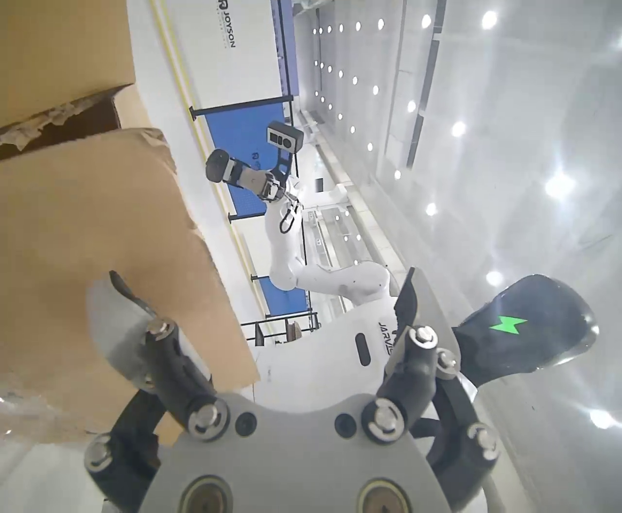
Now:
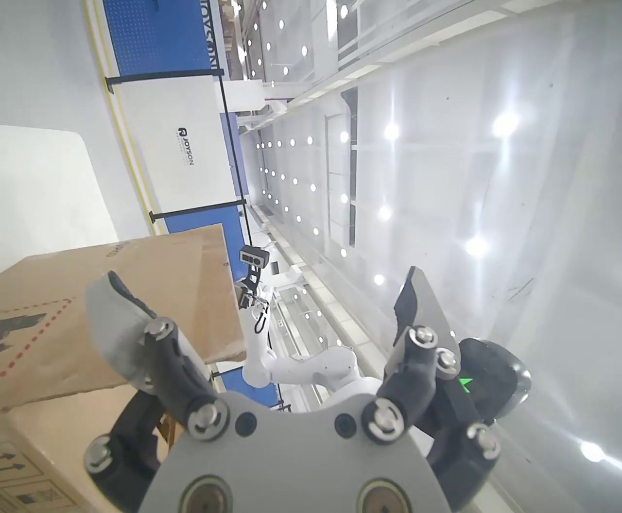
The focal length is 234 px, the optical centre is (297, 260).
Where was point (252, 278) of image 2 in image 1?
[282, 168]
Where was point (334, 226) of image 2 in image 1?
[392, 141]
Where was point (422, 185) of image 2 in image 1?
[516, 97]
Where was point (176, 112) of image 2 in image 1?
out of view
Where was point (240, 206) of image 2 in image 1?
[286, 104]
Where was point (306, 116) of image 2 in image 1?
out of view
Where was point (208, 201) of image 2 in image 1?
[250, 97]
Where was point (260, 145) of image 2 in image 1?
[318, 31]
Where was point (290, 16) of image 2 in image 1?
out of view
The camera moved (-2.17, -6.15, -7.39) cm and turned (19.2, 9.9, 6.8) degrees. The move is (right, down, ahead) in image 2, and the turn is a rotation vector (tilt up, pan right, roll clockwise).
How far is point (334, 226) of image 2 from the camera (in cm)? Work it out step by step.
Match in image 1: (392, 141)
Lens distortion: small
With the camera's turn undone = (392, 141) rotated by (-19.2, -9.9, -6.8) degrees = (332, 225)
Disparity in x = 332 - 334 = -2 px, too small to triangulate
Depth ~ 654.6 cm
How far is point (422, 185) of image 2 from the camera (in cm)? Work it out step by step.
Match in image 1: (516, 97)
Lens distortion: too large to triangulate
Depth ~ 424.9 cm
